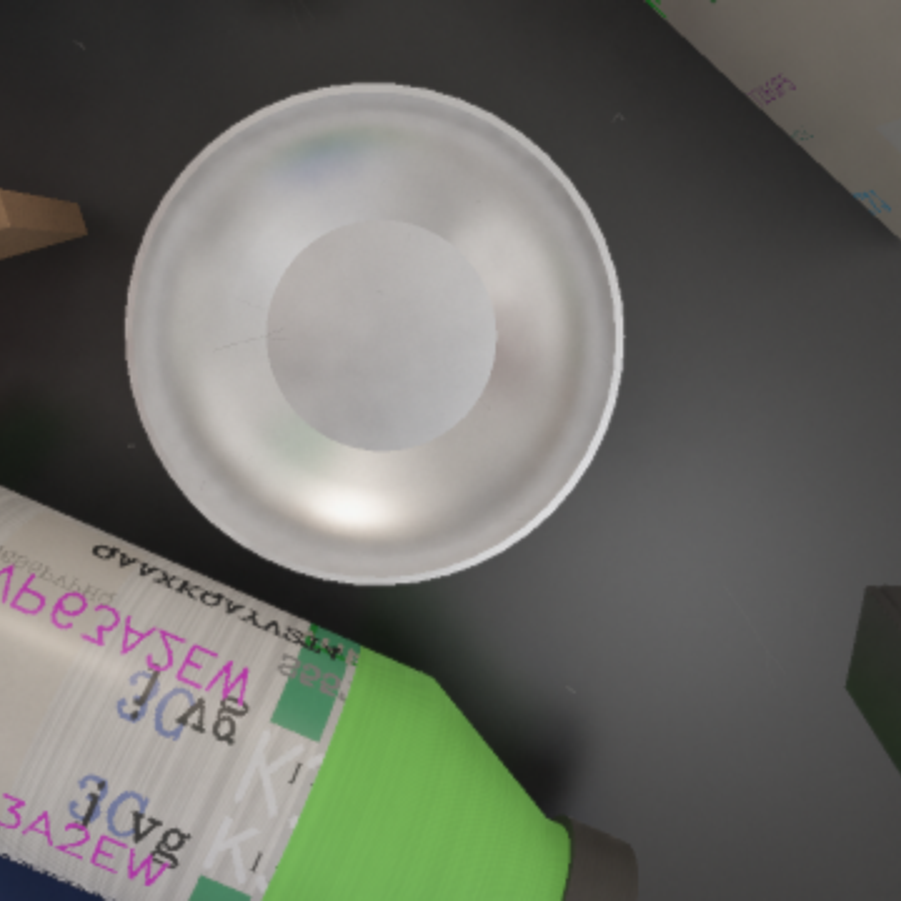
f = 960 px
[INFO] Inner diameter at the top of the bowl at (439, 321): 8.5 centimetres
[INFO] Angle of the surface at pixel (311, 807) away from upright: 61°
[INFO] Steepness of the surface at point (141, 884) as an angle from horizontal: 22°
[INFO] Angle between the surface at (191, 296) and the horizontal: 39°
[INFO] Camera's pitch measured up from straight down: 11°
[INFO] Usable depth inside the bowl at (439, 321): 2.0 centimetres
